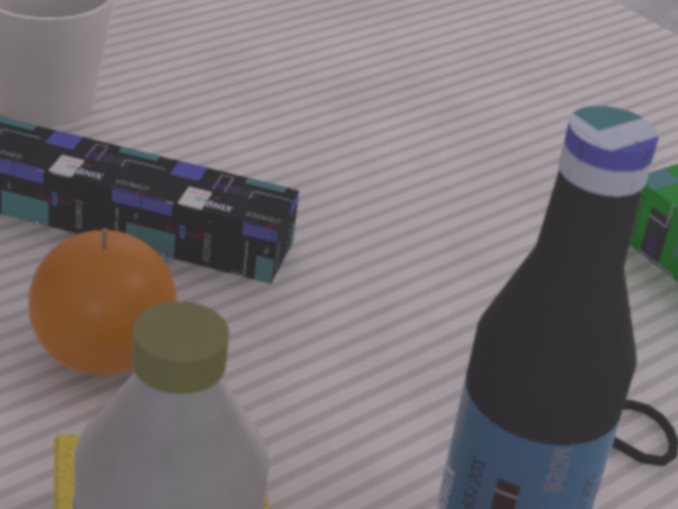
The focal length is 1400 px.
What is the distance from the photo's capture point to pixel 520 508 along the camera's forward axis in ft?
1.74

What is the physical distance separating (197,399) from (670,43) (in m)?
0.72

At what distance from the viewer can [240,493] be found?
1.488 feet

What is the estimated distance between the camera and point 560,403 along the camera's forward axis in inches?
19.69

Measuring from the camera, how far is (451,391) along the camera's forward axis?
2.316ft

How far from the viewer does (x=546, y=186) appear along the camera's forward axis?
875 mm

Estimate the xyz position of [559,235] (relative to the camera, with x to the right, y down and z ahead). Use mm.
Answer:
(75, -7, 482)

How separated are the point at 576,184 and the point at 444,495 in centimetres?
15.6

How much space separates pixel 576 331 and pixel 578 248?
0.03 metres

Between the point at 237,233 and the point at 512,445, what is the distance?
0.27 m

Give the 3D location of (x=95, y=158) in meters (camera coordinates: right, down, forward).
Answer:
(-0.134, -0.053, 0.772)

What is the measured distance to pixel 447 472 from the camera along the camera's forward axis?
558 mm

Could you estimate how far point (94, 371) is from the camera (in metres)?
0.66

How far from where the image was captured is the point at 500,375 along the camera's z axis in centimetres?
50.6
